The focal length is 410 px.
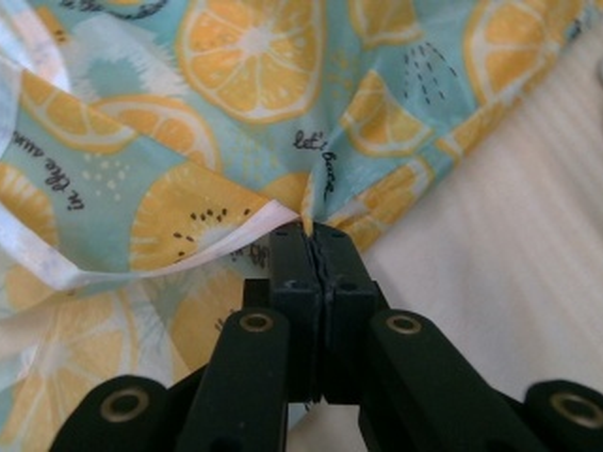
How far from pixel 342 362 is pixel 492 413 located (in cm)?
3.2

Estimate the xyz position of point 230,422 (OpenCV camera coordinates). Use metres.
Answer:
(-0.009, 0.025, 0.050)

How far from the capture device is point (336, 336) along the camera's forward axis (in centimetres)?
8.0

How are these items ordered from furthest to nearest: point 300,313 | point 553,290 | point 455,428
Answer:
point 553,290 → point 300,313 → point 455,428

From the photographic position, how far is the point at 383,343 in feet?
0.220

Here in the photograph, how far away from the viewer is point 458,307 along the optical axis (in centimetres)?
13.9

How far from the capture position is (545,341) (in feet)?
0.437

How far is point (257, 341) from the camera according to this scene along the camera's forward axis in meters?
0.067

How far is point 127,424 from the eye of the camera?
0.169 ft

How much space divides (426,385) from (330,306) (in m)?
0.025

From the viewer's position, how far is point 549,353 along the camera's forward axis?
0.132 meters

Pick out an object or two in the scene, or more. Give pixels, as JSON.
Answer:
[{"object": "bag", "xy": [244, 104]}]

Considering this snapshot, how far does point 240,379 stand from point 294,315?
23 millimetres

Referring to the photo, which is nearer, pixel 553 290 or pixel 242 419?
pixel 242 419

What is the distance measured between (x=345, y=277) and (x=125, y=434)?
0.048 metres

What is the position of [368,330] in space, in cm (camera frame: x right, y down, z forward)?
(1.1, 1.8, 7.2)

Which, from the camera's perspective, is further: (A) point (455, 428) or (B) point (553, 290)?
(B) point (553, 290)

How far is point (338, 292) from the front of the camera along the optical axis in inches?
3.06
